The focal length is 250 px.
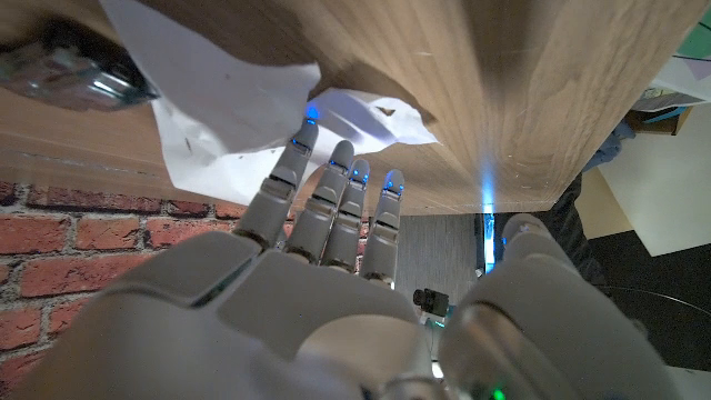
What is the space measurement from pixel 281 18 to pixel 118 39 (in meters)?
0.065

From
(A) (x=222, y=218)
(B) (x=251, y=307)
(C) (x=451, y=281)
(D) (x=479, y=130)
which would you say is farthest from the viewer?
(C) (x=451, y=281)

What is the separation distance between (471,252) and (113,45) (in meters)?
2.278

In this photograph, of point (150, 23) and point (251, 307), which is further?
point (150, 23)

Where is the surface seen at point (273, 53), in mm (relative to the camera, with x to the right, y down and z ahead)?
(-34, -57, 98)

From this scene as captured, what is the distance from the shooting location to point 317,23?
8.3cm

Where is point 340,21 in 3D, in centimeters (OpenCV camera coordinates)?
(-0.7, -5.8, 8.2)

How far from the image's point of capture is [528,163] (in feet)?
0.784

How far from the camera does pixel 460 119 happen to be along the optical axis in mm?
150

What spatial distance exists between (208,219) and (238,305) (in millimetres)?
685

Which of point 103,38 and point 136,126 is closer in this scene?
point 103,38

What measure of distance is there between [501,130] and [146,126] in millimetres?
245

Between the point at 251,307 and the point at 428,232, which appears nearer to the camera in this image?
the point at 251,307

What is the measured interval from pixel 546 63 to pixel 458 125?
59mm

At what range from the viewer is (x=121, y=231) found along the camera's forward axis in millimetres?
499

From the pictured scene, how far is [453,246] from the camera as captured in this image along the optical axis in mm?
2136

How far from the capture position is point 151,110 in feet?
0.483

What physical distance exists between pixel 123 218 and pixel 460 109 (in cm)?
65.5

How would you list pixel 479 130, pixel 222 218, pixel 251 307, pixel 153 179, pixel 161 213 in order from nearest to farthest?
1. pixel 251 307
2. pixel 479 130
3. pixel 153 179
4. pixel 161 213
5. pixel 222 218

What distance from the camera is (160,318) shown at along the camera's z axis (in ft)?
0.162

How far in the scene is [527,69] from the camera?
10.4 cm

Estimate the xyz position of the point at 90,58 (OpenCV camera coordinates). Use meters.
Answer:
(-0.101, -0.052, 0.092)

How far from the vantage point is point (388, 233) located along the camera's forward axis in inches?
4.52
